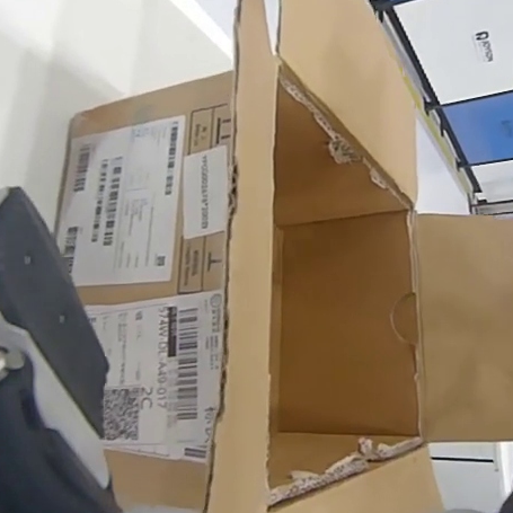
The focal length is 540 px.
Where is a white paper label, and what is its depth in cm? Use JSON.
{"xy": [121, 192], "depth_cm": 32.5}
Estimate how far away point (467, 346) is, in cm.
50.2
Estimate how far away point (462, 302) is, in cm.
52.0
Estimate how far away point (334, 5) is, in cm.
38.3
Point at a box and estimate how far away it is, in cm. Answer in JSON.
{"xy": [291, 328], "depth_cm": 57.5}
